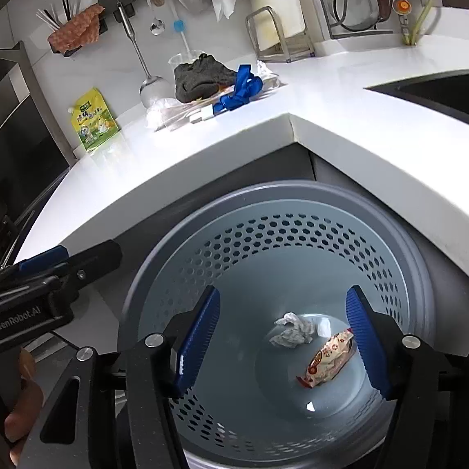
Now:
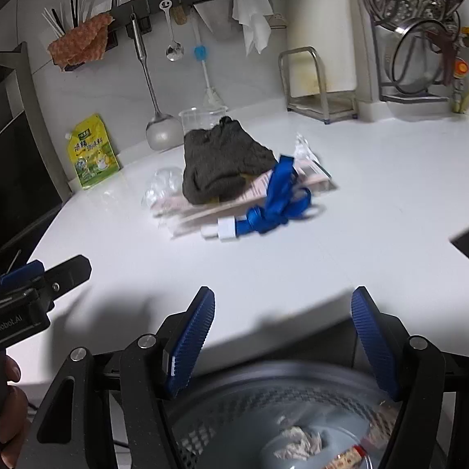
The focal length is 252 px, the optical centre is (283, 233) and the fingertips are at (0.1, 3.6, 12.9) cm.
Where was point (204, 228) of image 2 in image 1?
[191, 117]
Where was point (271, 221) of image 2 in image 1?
[237, 101]
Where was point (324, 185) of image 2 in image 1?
[275, 81]
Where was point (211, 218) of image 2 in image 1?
[196, 110]
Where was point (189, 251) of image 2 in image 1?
[182, 131]
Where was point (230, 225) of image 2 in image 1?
[209, 109]
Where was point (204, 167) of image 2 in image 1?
[189, 80]
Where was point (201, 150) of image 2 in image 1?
[187, 72]
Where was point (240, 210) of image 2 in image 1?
[215, 100]
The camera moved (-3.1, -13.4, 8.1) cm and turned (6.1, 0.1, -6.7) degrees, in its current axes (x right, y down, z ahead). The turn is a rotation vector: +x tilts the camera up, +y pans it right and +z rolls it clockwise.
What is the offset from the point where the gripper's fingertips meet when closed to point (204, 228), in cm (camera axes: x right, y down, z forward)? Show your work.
Match in image 1: (191, 117)
Lens distortion: too large to triangulate
Depth ≈ 23.7 cm
Right of the camera ≈ -7.7 cm
Down from the camera ≈ -0.4 cm
Offset = (right, down, depth) − fingertips = (-7.7, -0.4, 23.7) − (0.1, 3.6, 12.9) = (-7.8, -4.0, 10.8) cm
Would closing now pinch that exact spot? no
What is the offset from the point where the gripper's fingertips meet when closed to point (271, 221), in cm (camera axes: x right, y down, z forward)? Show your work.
Match in image 1: (237, 101)
Lens distortion: too large to triangulate
Depth ≈ 22.4 cm
Right of the camera = (x − centre x) × depth / focal length = (271 − 283) × 22.4 / 252 = -1.1 cm
Down from the camera = (y − centre y) × depth / focal length = (221 − 233) × 22.4 / 252 = -1.1 cm
Offset = (right, down, depth) − fingertips = (-1.1, -1.1, 22.4) − (0.1, 3.6, 12.9) = (-1.2, -4.7, 9.5) cm
Would closing now pinch that exact spot? no
